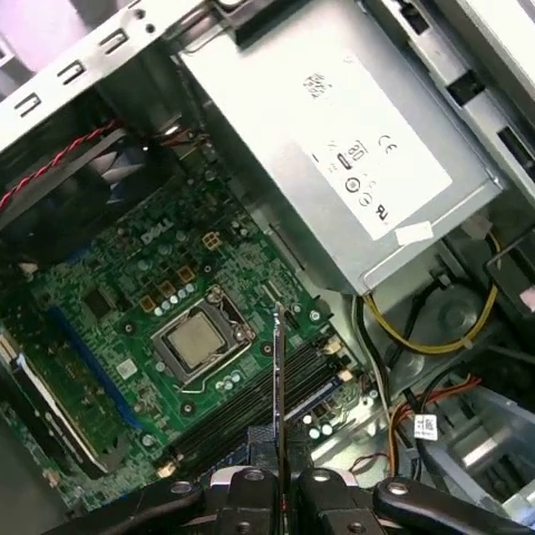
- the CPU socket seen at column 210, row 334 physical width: 6.5 centimetres
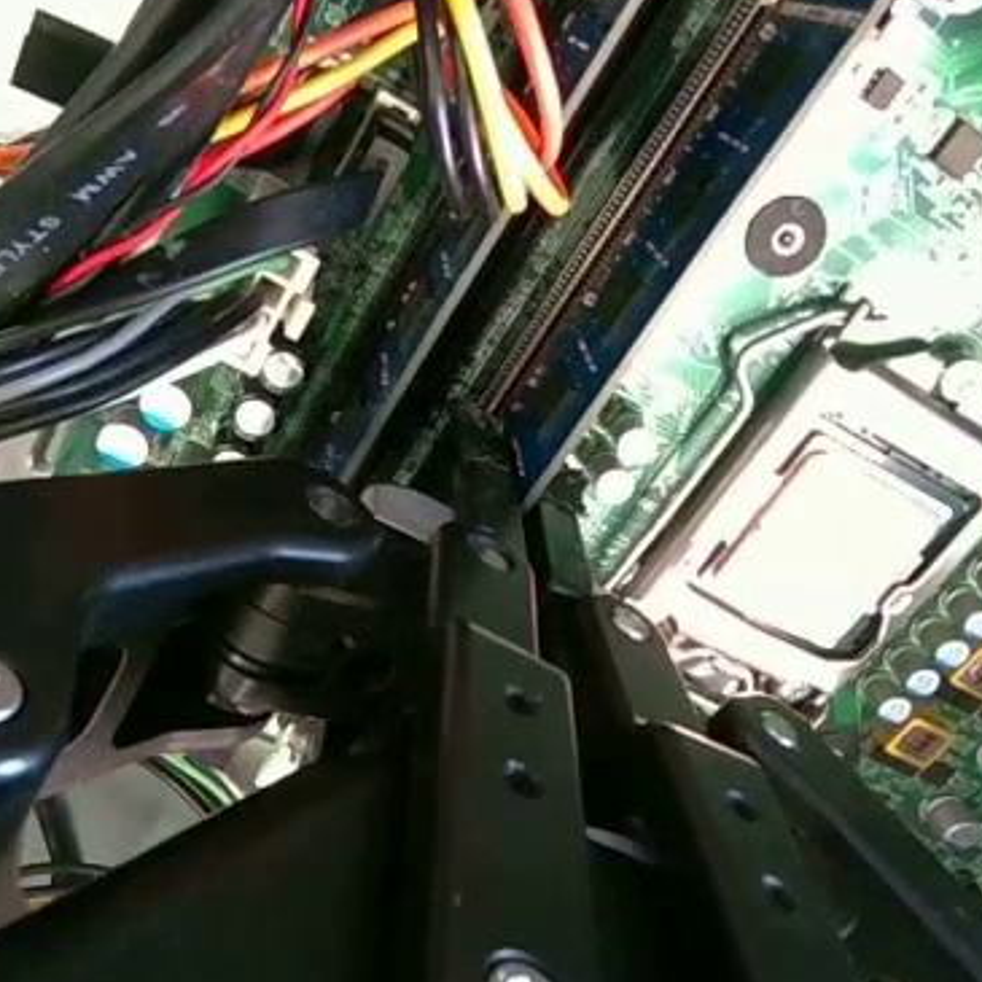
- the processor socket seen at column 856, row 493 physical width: 5.3 centimetres
